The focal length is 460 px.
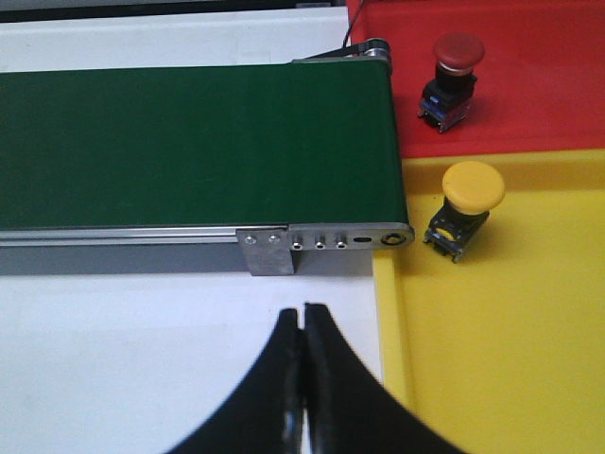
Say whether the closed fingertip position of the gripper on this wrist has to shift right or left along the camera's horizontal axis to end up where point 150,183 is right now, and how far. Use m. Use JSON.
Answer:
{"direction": "left", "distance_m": 0.104}

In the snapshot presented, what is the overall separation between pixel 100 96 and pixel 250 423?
351 millimetres

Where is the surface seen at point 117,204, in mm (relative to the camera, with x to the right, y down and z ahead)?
(-121, -7, 310)

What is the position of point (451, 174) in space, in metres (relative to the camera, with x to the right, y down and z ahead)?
(0.098, -0.027, 0.300)

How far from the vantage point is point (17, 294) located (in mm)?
360

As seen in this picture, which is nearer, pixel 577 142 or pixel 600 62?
pixel 577 142

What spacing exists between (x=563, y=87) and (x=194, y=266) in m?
0.373

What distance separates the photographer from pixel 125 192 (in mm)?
315

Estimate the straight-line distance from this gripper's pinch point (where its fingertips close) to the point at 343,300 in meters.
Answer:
0.231

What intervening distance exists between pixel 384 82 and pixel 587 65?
0.770 ft

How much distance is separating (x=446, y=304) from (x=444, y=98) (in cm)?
17.0

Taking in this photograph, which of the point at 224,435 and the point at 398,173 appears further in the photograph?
the point at 398,173

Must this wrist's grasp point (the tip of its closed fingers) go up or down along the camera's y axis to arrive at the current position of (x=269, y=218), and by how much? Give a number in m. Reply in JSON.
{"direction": "up", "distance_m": 0.031}

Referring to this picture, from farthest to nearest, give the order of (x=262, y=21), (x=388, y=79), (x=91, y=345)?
(x=262, y=21)
(x=388, y=79)
(x=91, y=345)

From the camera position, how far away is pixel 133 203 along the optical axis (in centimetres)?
31.0

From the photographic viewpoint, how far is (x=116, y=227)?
302 millimetres

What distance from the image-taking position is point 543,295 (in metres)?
0.333

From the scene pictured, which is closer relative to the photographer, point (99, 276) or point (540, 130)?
point (99, 276)

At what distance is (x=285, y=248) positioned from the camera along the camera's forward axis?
31.2cm

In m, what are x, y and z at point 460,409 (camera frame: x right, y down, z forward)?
(0.102, 0.122, 0.298)

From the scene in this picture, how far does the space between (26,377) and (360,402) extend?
0.334m

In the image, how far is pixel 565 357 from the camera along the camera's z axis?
30.9cm

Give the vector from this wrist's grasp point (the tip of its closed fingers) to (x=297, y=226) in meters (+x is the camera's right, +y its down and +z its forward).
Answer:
(-0.004, -0.025, 0.179)

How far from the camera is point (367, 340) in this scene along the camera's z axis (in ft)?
1.071

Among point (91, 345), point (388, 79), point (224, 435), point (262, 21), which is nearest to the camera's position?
point (224, 435)

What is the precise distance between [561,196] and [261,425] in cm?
37.9

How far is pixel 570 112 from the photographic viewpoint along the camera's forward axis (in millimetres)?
422
